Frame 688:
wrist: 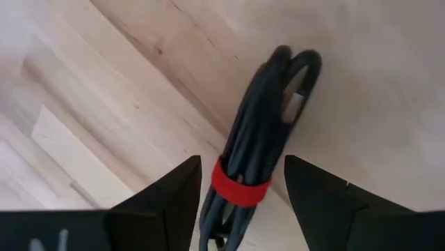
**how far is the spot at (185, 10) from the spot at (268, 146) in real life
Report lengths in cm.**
7.9 cm.

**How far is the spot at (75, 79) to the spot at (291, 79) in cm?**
14.3 cm.

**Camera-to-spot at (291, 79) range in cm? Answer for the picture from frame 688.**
9.8 cm.

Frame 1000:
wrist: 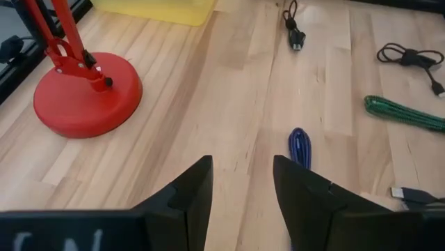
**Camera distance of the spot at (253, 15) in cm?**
46.0 cm.

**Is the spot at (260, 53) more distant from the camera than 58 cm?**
Nope.

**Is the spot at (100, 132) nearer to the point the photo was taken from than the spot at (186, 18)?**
Yep.

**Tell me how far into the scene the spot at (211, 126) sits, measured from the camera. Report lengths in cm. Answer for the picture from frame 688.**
13.4 cm.

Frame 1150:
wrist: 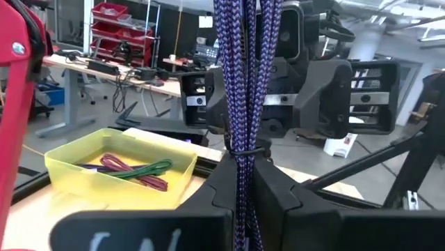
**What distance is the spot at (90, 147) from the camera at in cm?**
52.6 cm.

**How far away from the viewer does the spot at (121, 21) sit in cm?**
452.5 cm.

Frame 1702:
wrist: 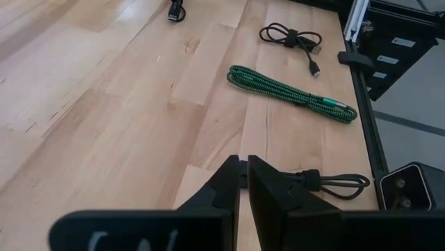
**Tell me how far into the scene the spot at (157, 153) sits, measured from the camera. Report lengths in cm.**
22.4 cm.

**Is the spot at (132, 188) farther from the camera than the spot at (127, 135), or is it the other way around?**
The spot at (127, 135).

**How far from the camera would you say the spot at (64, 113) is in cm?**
23.5 cm.

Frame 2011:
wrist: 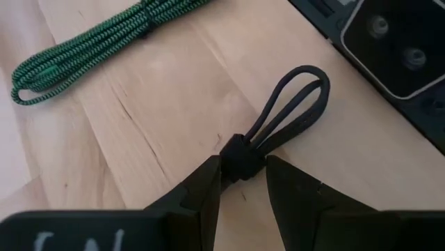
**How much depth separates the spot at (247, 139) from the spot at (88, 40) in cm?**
4.1 cm.

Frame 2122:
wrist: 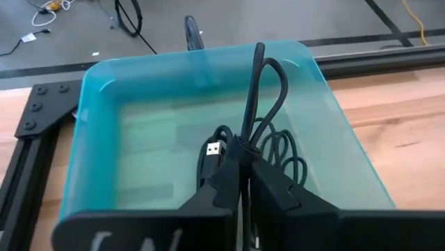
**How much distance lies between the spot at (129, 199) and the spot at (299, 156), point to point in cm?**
15.7 cm.

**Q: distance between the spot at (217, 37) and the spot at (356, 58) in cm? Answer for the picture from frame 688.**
6.6 cm.

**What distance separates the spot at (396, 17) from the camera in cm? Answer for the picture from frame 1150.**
412.5 cm.

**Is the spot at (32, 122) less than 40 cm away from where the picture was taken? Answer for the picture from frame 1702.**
Yep.

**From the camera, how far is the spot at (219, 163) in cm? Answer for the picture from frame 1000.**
29.8 cm.

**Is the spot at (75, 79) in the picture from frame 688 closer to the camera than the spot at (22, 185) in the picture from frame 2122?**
Yep.

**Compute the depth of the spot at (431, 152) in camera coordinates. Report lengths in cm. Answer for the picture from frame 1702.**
118.8 cm.

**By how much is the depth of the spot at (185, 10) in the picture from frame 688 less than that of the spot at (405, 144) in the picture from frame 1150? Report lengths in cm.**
36.0 cm.

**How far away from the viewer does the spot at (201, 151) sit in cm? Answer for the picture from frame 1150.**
69.4 cm.

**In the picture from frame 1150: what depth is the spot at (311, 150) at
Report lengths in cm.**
353.0 cm.

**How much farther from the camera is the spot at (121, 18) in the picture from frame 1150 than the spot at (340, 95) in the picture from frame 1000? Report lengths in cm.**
417.8 cm.

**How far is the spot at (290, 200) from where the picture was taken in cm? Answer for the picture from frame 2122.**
6.4 cm.

